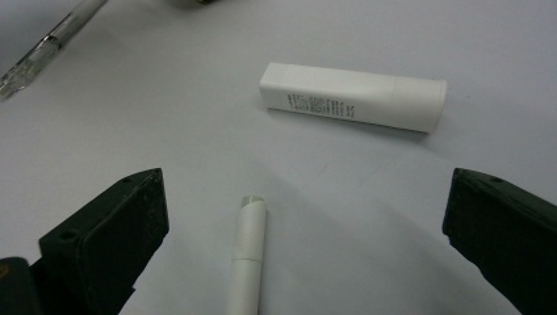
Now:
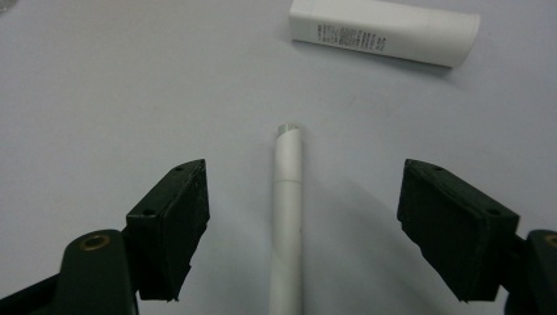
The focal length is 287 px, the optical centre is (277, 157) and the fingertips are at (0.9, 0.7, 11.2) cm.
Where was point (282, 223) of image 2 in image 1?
[235, 309]
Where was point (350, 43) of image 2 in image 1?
[321, 111]
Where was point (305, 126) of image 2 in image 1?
[272, 196]
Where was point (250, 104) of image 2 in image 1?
[220, 173]
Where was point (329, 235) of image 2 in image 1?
out of view
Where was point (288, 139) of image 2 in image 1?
[249, 213]
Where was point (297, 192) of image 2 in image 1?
[255, 272]
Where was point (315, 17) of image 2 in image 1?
[284, 88]
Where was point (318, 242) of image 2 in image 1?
out of view
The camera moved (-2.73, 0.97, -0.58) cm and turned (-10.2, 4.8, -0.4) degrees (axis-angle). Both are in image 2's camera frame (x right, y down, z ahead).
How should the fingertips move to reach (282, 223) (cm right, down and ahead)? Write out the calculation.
In image 1: (235, 309)
Lens distortion: small
Without the rotation = (235, 309) rotated by (10.2, -4.8, 0.4) degrees = (213, 250)
Parallax in x = 213 - 282 = -69 px
Pixels from centre = 213 - 277 = -64 px
Depth = (focal length * move right - pixels from centre * move ahead) / parallax = (287 * (-2.73) - (-64) * (-0.58)) / (-69) = (-783.51 - 37.12) / (-69) = -820.63 / (-69) = 11.9 cm
Right of the camera = (x - centre x) * depth / focal length = (282 - 277) * 11.9 / 287 = 0.2 cm
Down from the camera = (y - centre y) * depth / focal length = (223 - 157) * 11.9 / 287 = 2.7 cm
From the fingertips = (right, down, depth) - fingertips = (0.2, 2.7, 11.9) - (0.9, 0.7, 11.2) = (-0.7, 2.0, 0.7) cm
Would the fingertips close on that exact spot? no
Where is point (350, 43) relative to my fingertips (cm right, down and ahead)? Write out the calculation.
In image 1: (321, 111)
Lens distortion: small
Without the rotation = (321, 111) rotated by (10.2, -4.8, 0.4) degrees = (299, 57)
Parallax in x = 299 - 350 = -51 px
Pixels from centre = 299 - 277 = 22 px
Depth = (focal length * move right - pixels from centre * move ahead) / parallax = (287 * (-2.73) - 22 * (-0.58)) / (-51) = (-783.51 - (-12.76)) / (-51) = -770.75 / (-51) = 15.1 cm
Right of the camera = (x - centre x) * depth / focal length = (350 - 277) * 15.1 / 287 = 3.8 cm
Down from the camera = (y - centre y) * depth / focal length = (43 - 157) * 15.1 / 287 = -6.0 cm
From the fingertips = (right, down, depth) - fingertips = (3.8, -6.0, 15.1) - (0.9, 0.7, 11.2) = (2.9, -6.7, 3.9) cm
Would the fingertips close on that exact spot? no
